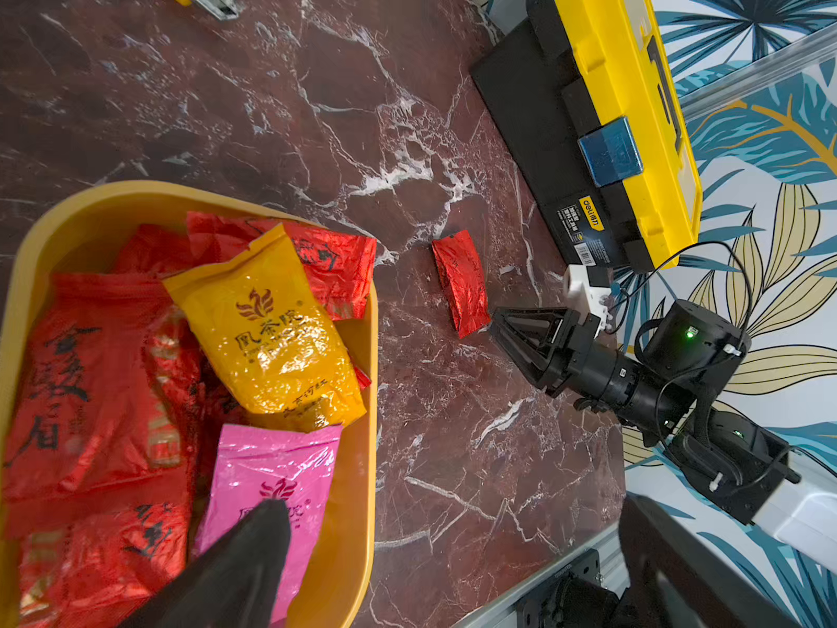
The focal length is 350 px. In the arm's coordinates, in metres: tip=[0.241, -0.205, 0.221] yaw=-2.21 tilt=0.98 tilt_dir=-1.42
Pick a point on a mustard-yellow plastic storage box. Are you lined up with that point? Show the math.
Mustard-yellow plastic storage box: at (87, 224)
Where the gripper would land if it went straight down: (287, 453)
Offset right in the picture ≈ -0.079 m
Offset up in the picture ≈ 0.101 m
Picture right, in the arm's axes = (cos(yaw), sin(yaw)) = (cos(-2.21), sin(-2.21)) = (-0.597, -0.803)
Picture up, in the arm's axes = (-sin(yaw), cos(yaw)) = (0.803, -0.597)
Move = offset right * picture right + offset up * picture up = -0.079 * (-0.597, -0.803) + 0.101 * (0.803, -0.597) = (0.128, 0.003) m
Goal = tip + move = (0.241, -0.205) + (0.128, 0.003) = (0.369, -0.202) m
Length of the move = sqrt(0.128^2 + 0.003^2) = 0.128 m
Lined up (within 0.02 m)? 0.128 >= 0.02, so no
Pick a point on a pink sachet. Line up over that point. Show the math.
Pink sachet: at (272, 473)
Where the gripper would land if it went straight down: (287, 453)
Offset right in the picture ≈ -0.005 m
Offset up in the picture ≈ -0.009 m
Picture right, in the arm's axes = (cos(yaw), sin(yaw)) = (cos(-2.21), sin(-2.21)) = (-0.597, -0.803)
Picture up, in the arm's axes = (-sin(yaw), cos(yaw)) = (0.803, -0.597)
Move = offset right * picture right + offset up * picture up = -0.005 * (-0.597, -0.803) + (-0.009) * (0.803, -0.597) = (-0.004, 0.009) m
Goal = tip + move = (0.241, -0.205) + (-0.004, 0.009) = (0.237, -0.196) m
Length of the move = sqrt((-0.004)^2 + 0.009^2) = 0.010 m
Already lined up (within 0.02 m)? 0.010 < 0.02, so yes
